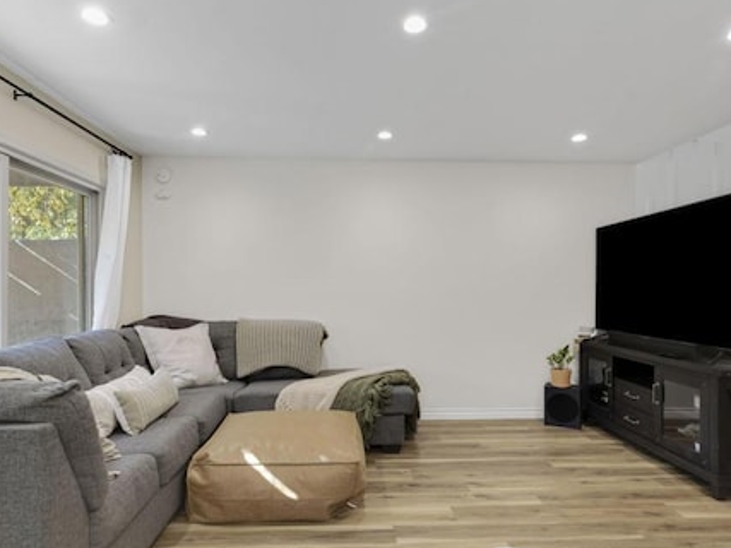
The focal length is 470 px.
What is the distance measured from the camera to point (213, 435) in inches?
105

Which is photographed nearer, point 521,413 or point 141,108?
point 141,108

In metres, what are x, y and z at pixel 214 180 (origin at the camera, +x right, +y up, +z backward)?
(-1.34, 0.82, -4.21)

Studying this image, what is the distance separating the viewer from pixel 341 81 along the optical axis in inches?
106

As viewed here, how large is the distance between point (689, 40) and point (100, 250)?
3.78 metres

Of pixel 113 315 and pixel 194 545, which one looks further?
pixel 113 315

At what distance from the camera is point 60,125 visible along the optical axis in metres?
3.11

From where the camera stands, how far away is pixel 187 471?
93.1 inches

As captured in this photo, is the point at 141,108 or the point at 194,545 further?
the point at 141,108

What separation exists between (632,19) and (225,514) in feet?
9.63

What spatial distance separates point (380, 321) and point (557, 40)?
8.53 feet

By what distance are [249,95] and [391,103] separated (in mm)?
869

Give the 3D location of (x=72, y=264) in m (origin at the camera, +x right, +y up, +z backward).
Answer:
(-2.18, 0.07, -3.51)

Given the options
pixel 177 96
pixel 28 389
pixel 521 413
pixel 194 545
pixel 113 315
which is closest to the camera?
pixel 28 389

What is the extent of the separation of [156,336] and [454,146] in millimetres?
2760

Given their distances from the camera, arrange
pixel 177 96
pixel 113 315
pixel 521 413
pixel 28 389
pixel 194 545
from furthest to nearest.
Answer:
pixel 521 413 → pixel 113 315 → pixel 177 96 → pixel 194 545 → pixel 28 389

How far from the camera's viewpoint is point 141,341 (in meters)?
3.52

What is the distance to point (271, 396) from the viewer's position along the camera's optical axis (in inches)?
130

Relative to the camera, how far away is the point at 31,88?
9.13 feet

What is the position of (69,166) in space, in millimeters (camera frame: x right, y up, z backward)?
(-2000, 718, -3208)

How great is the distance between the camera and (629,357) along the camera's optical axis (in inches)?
134

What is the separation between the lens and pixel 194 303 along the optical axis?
418 cm

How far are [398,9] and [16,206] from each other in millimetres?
2477
